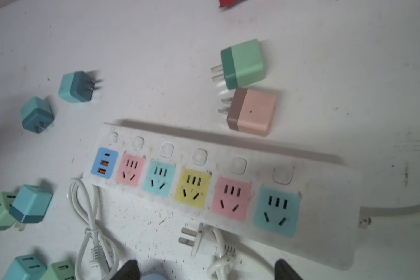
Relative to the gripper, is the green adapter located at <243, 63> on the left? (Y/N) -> N
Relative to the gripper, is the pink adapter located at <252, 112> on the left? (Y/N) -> N
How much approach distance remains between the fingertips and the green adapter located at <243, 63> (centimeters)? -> The remaining forward travel before the fingers are even with the green adapter located at <243, 63> is 16.9 cm.
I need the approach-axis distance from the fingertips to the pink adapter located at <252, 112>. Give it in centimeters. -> The along-axis distance from the fingertips to the pink adapter located at <252, 112> works out to 13.4 cm.
